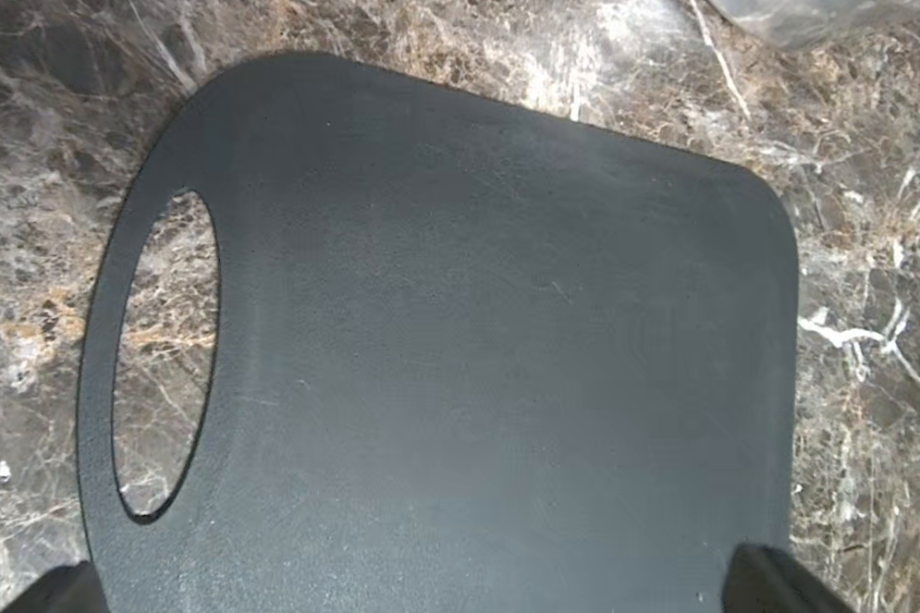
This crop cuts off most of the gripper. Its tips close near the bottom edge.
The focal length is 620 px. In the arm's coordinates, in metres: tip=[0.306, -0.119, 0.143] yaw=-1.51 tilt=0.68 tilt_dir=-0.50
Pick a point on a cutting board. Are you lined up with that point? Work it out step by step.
Cutting board: pixel (495, 452)
Going straight down, the gripper lands at: (251, 436)
Offset right in the picture ≈ 0.096 m
Offset up in the picture ≈ -0.013 m
Picture right, in the arm's axes = (cos(yaw), sin(yaw)) = (cos(-1.51), sin(-1.51)) = (0.061, -0.998)
Picture up, in the arm's axes = (-sin(yaw), cos(yaw)) = (0.998, 0.061)
Move = offset right × picture right + offset up × picture up = 0.096 × (0.061, -0.998) + (-0.013) × (0.998, 0.061) = (-0.007, -0.097) m
Goal = tip + move = (0.306, -0.119) + (-0.007, -0.097) = (0.299, -0.216) m
Distance to move = √((-0.007)² + (-0.097)²) = 0.097 m
Lined up (within 0.02 m)? 0.097 ≥ 0.02, so no
